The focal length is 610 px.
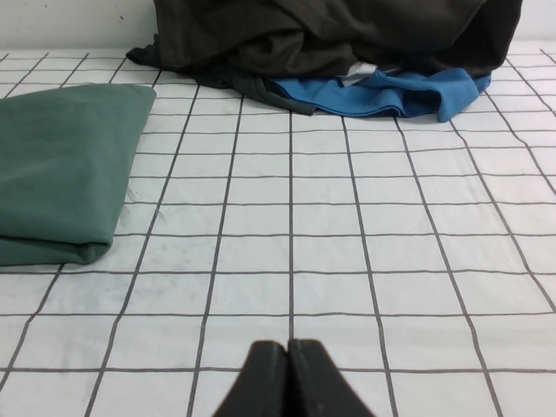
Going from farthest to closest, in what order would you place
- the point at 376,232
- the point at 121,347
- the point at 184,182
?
1. the point at 184,182
2. the point at 376,232
3. the point at 121,347

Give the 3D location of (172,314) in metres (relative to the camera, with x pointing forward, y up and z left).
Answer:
(0.343, -0.060, 0.059)

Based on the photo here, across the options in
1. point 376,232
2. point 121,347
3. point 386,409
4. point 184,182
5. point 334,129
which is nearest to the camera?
point 386,409

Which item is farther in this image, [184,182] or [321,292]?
[184,182]

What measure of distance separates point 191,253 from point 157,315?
0.059 meters

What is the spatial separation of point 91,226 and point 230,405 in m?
0.305

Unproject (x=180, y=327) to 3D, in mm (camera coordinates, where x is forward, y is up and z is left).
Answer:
(335, -66, 54)

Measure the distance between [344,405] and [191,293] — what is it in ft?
0.912

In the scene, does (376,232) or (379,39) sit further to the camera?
(379,39)

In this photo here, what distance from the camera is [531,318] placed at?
341mm

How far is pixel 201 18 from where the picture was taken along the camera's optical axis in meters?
0.629

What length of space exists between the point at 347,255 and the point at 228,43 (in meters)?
0.305

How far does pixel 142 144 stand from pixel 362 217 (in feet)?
0.683

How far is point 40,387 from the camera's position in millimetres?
299

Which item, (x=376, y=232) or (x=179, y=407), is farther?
(x=376, y=232)

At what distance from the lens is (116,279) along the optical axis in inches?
14.53

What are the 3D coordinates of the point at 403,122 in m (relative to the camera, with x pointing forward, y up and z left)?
(0.559, 0.077, -0.113)

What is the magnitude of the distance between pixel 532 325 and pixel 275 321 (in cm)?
14.0

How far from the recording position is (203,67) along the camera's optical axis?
63.9 cm

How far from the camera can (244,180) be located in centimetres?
47.1

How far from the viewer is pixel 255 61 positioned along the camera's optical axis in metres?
0.593

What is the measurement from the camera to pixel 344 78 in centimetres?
59.4

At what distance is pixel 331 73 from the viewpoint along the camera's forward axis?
1.936 ft
